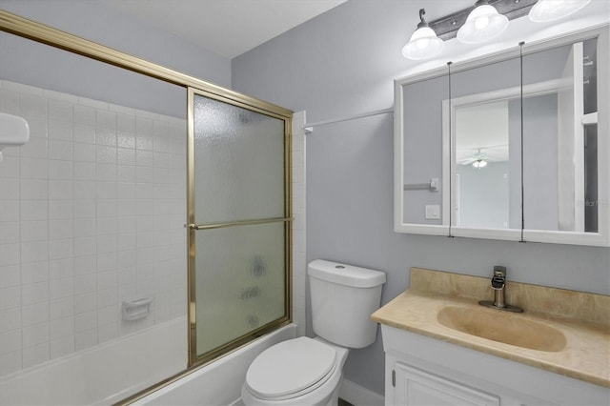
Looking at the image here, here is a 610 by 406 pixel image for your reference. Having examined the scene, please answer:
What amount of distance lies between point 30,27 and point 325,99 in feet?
4.72

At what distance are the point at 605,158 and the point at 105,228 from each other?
8.54ft

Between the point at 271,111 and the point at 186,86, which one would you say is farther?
the point at 271,111

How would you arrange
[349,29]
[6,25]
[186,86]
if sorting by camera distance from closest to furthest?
[6,25]
[186,86]
[349,29]

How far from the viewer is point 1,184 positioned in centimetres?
155

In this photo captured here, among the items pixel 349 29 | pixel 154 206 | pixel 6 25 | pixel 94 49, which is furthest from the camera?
pixel 154 206

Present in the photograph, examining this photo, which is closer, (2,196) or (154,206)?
(2,196)

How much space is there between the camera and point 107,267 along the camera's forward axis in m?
1.95

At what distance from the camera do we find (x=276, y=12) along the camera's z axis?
194 centimetres

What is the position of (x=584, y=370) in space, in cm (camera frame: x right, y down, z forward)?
(78, 47, 81)

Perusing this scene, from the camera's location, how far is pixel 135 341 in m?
2.04

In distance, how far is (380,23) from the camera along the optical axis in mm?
1657

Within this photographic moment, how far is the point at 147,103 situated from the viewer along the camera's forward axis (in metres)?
2.14

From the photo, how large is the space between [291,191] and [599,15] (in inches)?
67.2

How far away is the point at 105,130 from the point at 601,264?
2715mm

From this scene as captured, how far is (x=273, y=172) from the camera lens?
2002mm

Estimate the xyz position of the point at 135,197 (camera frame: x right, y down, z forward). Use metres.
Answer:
(-1.23, -0.04, 2.10)

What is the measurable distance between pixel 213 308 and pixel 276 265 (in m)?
0.54

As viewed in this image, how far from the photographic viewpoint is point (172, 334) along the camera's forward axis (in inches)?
88.0

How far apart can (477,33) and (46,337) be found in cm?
278

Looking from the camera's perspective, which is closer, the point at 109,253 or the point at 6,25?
the point at 6,25

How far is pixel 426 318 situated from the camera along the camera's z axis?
45.0 inches

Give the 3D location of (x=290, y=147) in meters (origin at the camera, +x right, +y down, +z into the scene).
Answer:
(-0.11, -0.41, 2.10)
